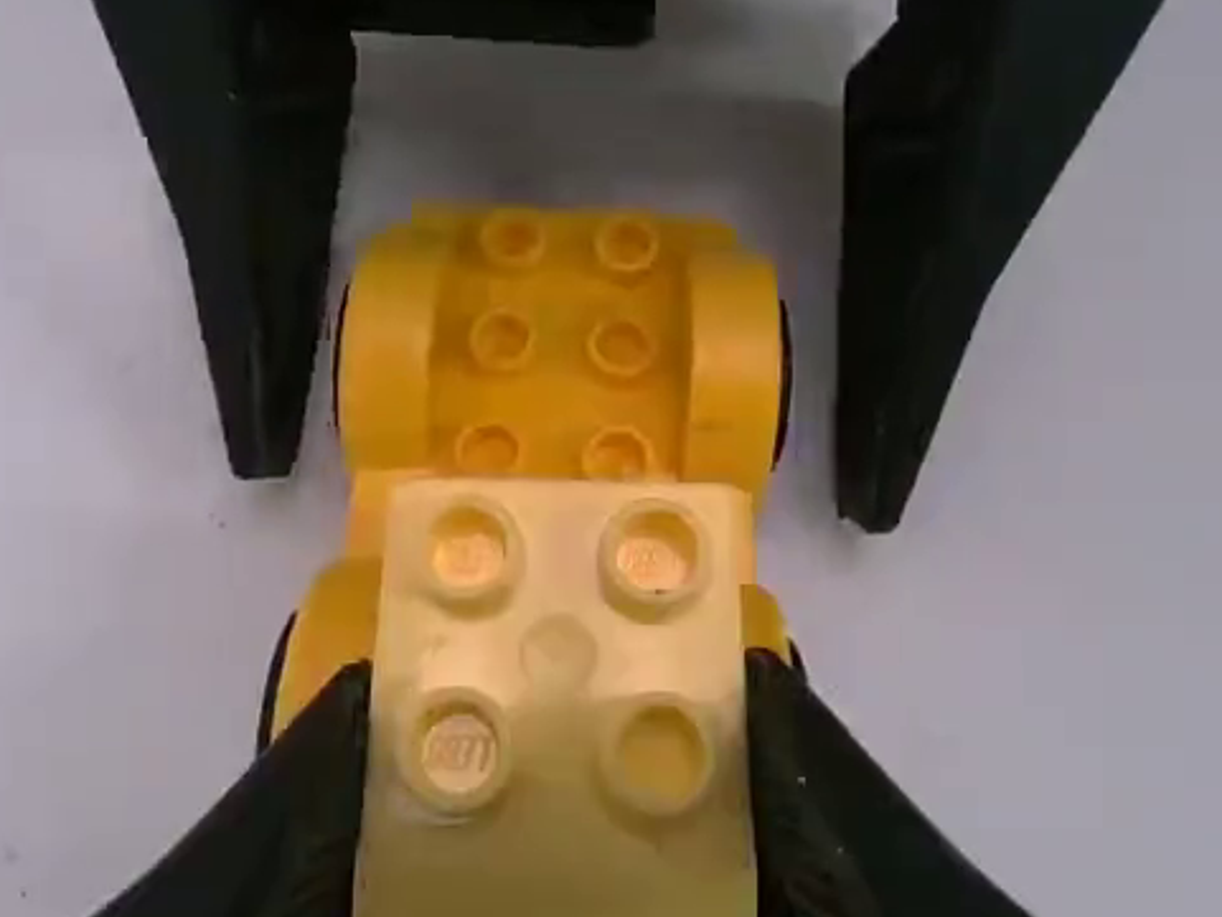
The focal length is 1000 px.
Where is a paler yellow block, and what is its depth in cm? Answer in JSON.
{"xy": [560, 735], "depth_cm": 8.3}
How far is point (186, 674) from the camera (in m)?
0.14
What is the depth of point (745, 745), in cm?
8.1
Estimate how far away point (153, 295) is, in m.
0.16
